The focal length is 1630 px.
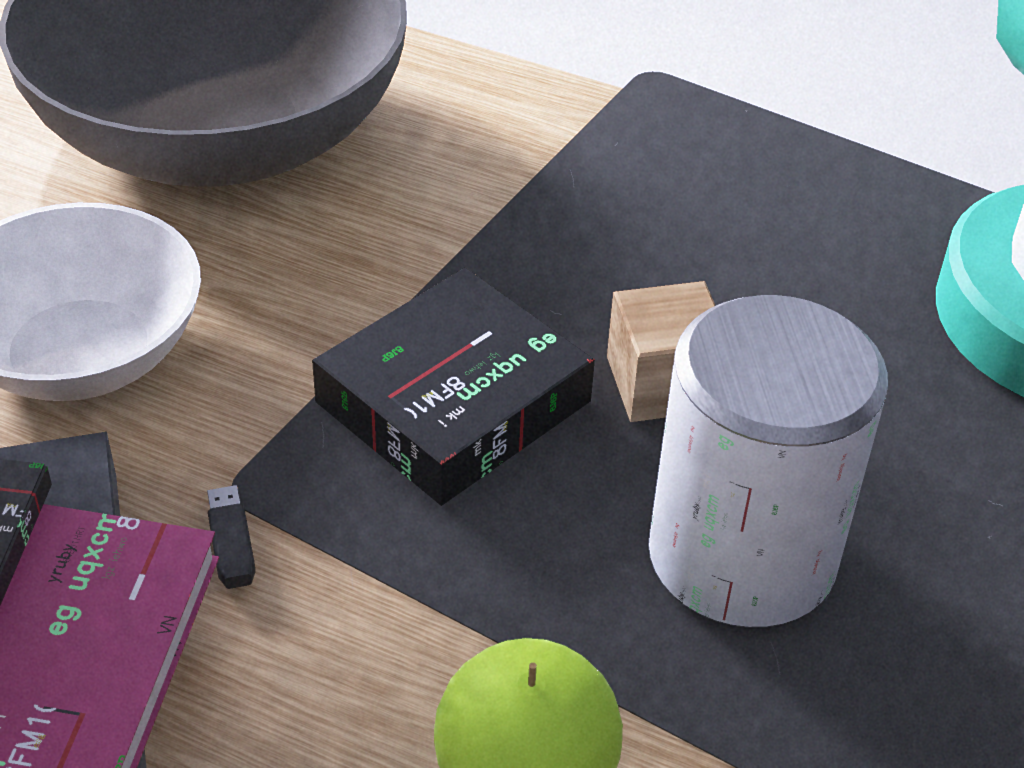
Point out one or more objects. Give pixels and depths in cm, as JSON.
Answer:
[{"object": "can", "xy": [763, 458], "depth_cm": 54.9}, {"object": "bowl", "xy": [89, 298], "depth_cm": 73.3}]

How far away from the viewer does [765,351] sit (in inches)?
22.35

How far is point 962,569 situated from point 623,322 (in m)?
0.169

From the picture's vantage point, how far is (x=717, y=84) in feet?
7.292

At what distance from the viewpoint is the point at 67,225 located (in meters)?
0.728

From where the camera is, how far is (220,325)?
0.730 metres

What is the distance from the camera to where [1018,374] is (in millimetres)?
701

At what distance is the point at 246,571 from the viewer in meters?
0.620

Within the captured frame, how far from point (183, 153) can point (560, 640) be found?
0.284 m

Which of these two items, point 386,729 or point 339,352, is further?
point 339,352

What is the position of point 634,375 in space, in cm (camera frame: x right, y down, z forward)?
(5.1, -0.4, 67.5)

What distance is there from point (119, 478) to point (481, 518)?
0.149 m

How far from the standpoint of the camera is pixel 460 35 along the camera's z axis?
90.09 inches

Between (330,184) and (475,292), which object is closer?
(475,292)

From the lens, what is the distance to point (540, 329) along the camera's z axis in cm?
69.4

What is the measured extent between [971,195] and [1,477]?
1.595 ft

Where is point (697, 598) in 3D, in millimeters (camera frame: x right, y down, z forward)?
(70, 81, 613)

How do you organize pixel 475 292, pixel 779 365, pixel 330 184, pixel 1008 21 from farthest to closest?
1. pixel 330 184
2. pixel 475 292
3. pixel 1008 21
4. pixel 779 365
